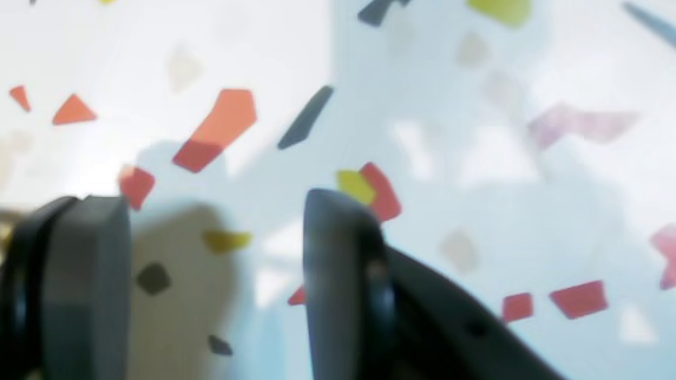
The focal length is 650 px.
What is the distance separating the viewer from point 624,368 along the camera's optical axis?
14.5cm

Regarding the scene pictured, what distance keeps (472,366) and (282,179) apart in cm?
7.3

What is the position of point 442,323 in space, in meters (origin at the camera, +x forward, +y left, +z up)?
(0.083, -0.012, -0.017)

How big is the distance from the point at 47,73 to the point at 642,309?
0.440ft

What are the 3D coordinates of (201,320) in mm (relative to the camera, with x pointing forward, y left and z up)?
(137, 30, -28)

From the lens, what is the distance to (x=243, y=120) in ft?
0.452

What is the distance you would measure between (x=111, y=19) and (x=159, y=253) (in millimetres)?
51

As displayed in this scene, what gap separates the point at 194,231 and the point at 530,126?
0.072 meters

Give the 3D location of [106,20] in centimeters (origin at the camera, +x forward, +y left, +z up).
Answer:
(13.5, 4.9, 3.6)

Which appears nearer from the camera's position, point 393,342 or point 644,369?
point 393,342

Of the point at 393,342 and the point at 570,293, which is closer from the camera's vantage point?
the point at 393,342

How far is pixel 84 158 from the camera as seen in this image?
135 mm

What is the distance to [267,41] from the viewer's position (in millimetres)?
138

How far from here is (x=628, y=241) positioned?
0.475 ft

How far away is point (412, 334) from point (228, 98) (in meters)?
0.073

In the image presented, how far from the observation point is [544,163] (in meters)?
0.143

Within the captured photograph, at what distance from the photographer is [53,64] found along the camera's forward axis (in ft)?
0.440

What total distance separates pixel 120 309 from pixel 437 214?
71 mm

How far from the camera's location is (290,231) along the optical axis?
0.456ft

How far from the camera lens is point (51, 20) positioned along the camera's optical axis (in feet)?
0.440
